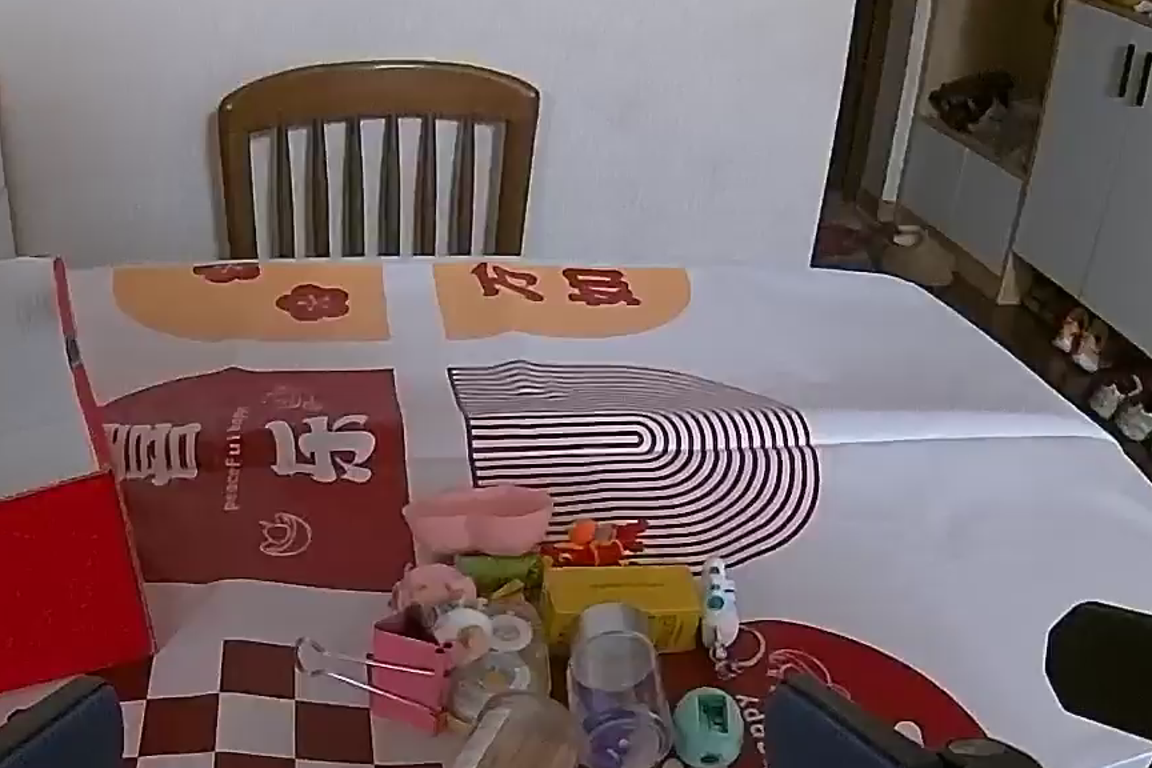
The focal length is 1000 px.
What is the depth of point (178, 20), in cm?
123.3
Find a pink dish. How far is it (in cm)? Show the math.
Position in the image: (478, 520)
Opposite edges: (410, 527), (551, 517)
Size in pixels = sqrt((551 - 410)^2 + (527 - 517)^2) = 141 px
Real size ≈ 6.9 cm
Distance = focal length * real size / size in pixels = 1000 * 6.9 / 141 = 48.9 cm
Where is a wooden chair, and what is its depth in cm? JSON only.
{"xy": [378, 160], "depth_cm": 139.0}
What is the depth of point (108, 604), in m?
0.397
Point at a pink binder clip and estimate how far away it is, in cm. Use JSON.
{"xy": [411, 654], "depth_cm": 39.0}
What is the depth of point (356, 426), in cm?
57.2
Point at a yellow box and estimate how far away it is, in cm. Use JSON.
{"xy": [662, 595], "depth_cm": 44.3}
